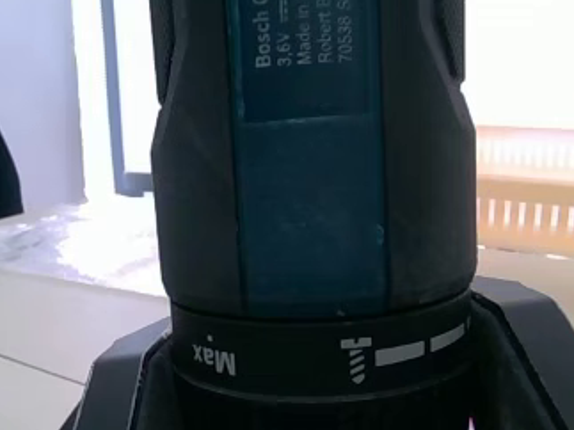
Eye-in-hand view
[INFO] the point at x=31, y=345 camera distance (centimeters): 37.3
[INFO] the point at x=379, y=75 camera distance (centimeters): 6.9
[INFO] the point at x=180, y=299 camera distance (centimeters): 7.6
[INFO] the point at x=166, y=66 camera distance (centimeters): 7.3
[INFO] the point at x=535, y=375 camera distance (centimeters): 6.8
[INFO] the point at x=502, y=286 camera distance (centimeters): 8.7
